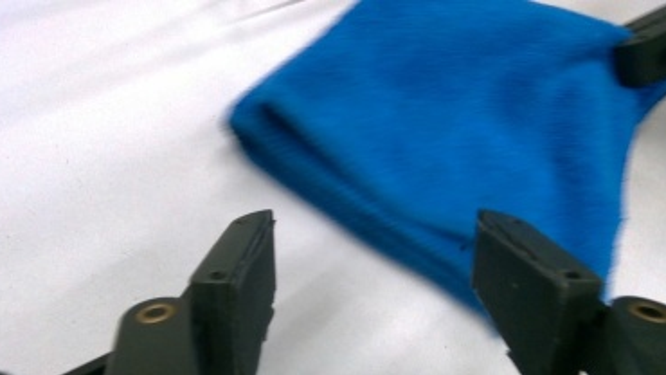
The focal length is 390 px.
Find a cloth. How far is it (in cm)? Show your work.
Location: (450, 110)
Endpoints: (273, 72), (620, 193)
Size in the image = sqrt((620 - 273)^2 + (193 - 72)^2) = 367 px
Actual size ≈ 15.8 cm
Depth = focal length * actual size / size in the image = 390 * 15.8 / 367 = 16.8 cm
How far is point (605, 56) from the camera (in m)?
0.181
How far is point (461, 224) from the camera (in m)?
0.154
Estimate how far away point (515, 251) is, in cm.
8.1
